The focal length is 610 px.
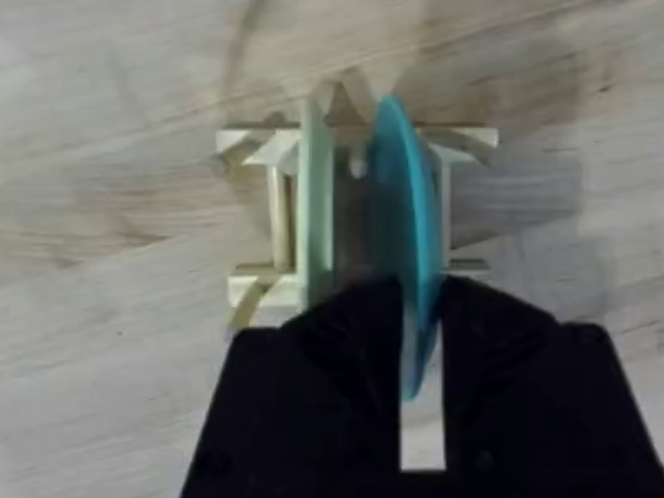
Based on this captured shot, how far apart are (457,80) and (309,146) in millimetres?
90

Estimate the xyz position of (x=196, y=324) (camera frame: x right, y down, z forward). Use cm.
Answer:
(-6.6, 3.8, 31.6)

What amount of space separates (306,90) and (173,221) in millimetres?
89

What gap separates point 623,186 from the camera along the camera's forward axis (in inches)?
11.29

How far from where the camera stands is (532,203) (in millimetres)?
292

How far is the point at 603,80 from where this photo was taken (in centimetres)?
27.4

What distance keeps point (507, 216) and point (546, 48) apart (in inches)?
3.21

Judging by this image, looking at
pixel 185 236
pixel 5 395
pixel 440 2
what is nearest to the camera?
pixel 440 2

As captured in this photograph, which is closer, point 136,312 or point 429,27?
point 429,27

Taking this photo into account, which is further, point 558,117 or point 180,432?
point 180,432

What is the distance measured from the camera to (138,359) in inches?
12.71

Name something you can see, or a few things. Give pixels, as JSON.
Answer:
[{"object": "teal plate", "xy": [407, 239]}, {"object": "pale plate", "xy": [319, 196]}]

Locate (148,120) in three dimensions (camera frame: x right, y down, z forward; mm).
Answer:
(-82, -59, 291)

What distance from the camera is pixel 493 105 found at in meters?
0.280

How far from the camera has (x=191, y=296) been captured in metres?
0.312

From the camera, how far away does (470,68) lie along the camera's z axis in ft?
0.907

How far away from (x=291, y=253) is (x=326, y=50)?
0.315 ft

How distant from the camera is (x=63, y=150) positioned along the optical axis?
29.6 centimetres
